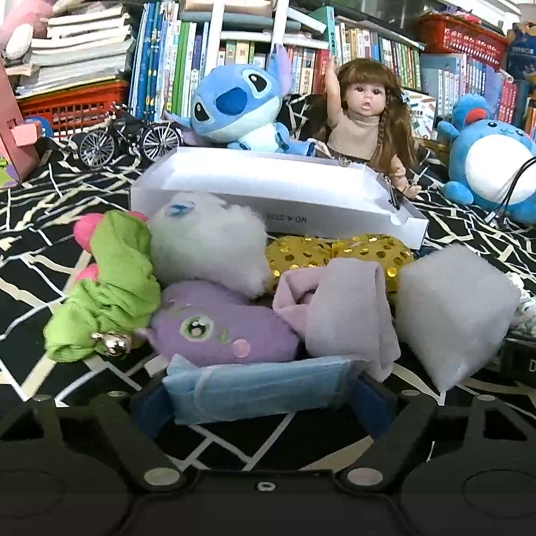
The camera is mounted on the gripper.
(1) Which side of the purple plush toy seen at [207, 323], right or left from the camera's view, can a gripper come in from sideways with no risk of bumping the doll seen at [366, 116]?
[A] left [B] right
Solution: A
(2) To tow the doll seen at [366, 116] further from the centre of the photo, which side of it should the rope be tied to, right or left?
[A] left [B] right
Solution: B
